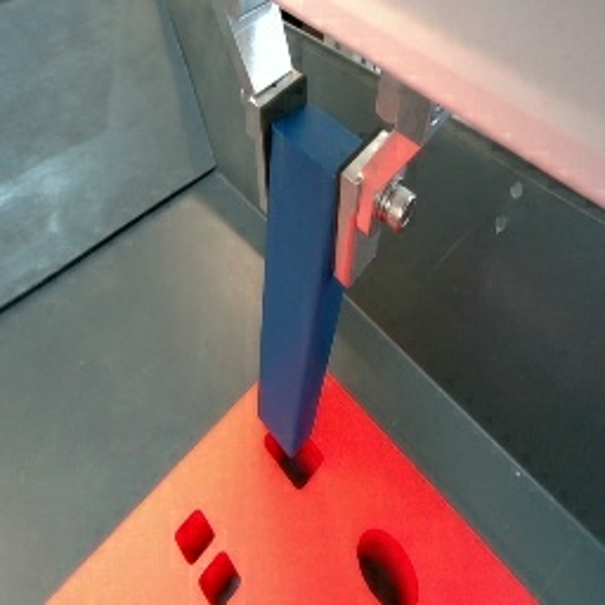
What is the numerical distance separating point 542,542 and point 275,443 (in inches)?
7.70

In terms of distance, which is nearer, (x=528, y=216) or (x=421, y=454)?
(x=528, y=216)

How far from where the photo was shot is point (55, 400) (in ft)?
1.03

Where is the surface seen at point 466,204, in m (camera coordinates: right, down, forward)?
(0.123, -0.053, 0.264)

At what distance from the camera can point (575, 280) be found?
0.751 feet

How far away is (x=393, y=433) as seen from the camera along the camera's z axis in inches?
11.75

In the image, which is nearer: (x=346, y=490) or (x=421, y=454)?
(x=346, y=490)

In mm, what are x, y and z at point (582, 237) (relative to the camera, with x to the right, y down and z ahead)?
(174, -29, 221)

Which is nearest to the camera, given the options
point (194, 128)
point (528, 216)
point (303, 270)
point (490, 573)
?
point (303, 270)

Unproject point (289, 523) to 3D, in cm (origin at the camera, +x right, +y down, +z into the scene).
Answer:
(-0.4, 9.9, 21.8)

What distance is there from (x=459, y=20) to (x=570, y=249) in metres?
0.21

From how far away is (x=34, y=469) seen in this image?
28.5 cm

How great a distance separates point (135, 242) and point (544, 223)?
38.0 centimetres

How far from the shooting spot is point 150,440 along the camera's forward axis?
29.6 centimetres

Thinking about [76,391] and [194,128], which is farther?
[194,128]

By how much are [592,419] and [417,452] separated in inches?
4.55

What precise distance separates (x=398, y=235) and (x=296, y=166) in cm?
20.4

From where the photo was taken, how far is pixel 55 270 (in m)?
0.38

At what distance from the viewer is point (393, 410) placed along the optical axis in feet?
1.01

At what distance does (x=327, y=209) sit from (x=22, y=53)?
42.8 centimetres

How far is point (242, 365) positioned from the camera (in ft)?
1.08

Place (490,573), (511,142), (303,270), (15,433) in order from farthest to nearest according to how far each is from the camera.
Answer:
(15,433), (490,573), (303,270), (511,142)

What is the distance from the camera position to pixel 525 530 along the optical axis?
26.1 centimetres
